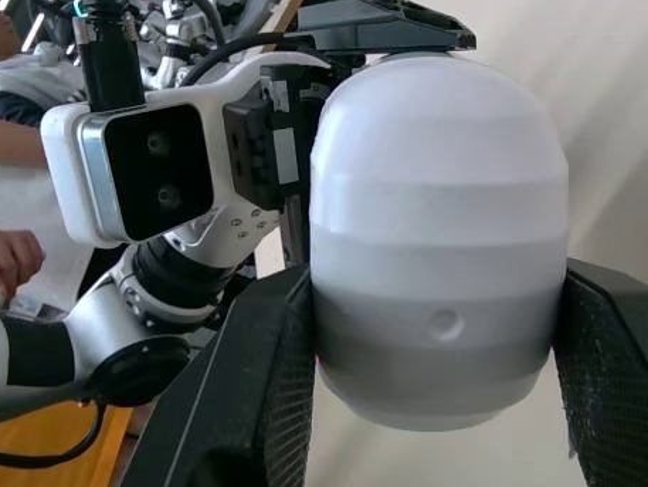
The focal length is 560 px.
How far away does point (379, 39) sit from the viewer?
150 millimetres

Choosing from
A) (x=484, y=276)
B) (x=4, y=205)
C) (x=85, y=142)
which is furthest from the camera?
(x=4, y=205)

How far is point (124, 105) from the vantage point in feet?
0.62

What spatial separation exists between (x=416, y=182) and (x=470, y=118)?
0.043 feet

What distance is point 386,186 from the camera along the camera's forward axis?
0.08 meters

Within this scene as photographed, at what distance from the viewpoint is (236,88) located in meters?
0.21

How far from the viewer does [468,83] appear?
86 millimetres

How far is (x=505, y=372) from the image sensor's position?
0.267 feet

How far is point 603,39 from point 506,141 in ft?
0.82

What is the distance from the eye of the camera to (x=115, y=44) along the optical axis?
18.8 cm

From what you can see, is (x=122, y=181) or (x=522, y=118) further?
(x=122, y=181)

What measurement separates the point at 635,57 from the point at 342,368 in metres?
0.24

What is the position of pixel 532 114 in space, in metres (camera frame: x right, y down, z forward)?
(0.033, -0.021, 0.085)

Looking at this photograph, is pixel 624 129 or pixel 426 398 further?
pixel 624 129

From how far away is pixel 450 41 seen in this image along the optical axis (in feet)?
0.45

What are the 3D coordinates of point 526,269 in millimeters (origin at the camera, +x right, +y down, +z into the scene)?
(30, 4, 79)

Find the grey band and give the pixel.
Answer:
(433, 349)

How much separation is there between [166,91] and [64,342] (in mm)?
233
